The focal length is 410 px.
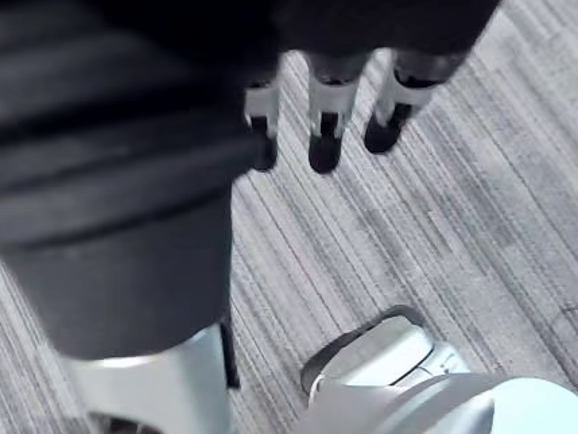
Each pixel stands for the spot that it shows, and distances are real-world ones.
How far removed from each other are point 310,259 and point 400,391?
1.397ft

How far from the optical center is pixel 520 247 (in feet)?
1.858

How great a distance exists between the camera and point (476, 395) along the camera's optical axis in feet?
0.401

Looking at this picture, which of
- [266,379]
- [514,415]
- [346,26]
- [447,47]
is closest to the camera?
[346,26]

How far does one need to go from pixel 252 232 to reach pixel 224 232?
53.3 centimetres

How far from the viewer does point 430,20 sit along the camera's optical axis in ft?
0.231

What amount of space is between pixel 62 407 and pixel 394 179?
60.3cm

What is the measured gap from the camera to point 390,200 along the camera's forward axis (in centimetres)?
60.2

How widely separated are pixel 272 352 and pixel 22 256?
527mm

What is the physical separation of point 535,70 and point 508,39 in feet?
0.201

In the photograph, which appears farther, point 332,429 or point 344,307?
point 344,307

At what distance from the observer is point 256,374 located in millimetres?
554

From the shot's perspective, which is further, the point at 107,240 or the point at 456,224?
the point at 456,224

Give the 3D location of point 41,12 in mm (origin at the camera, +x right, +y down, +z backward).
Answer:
(-32, -26, -54)

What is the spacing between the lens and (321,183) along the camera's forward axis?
0.620 m

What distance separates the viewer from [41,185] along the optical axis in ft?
0.201

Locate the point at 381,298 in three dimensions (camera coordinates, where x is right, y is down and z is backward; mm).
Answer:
(132, 114, -565)

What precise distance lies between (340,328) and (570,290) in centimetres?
30.4

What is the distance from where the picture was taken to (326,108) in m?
0.153

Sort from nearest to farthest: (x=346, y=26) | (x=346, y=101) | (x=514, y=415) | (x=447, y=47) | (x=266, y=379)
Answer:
1. (x=346, y=26)
2. (x=447, y=47)
3. (x=514, y=415)
4. (x=346, y=101)
5. (x=266, y=379)

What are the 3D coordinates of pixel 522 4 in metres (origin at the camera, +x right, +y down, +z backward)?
(0.344, -0.311, -0.657)

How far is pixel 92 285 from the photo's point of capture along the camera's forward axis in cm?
6.8

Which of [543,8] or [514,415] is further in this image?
[543,8]
